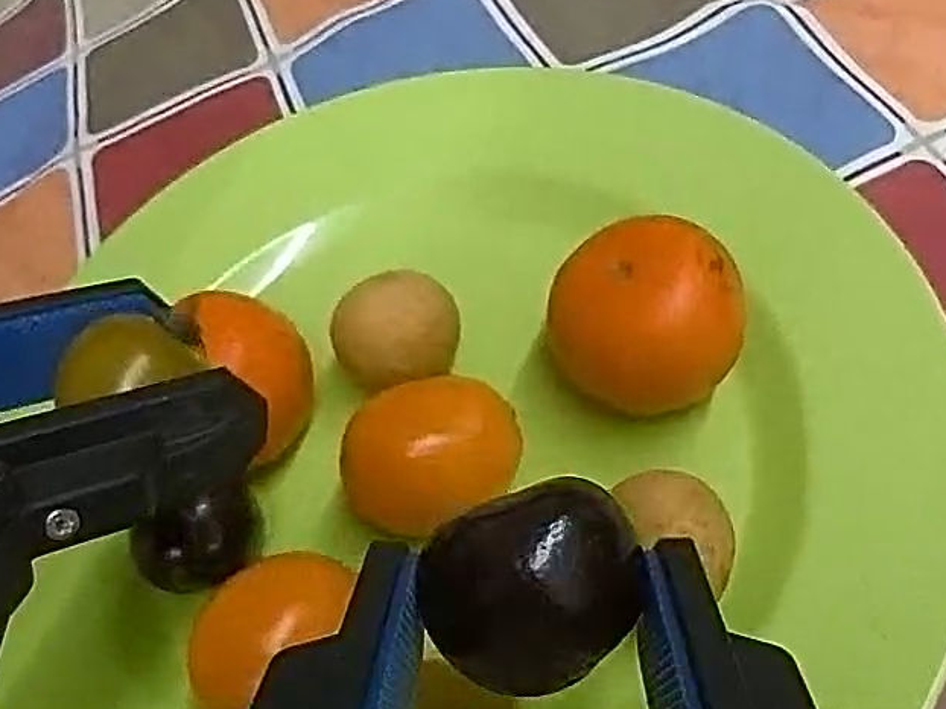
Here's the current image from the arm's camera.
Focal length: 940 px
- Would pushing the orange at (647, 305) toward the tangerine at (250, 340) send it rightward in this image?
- no
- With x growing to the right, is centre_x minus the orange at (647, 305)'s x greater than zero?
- no
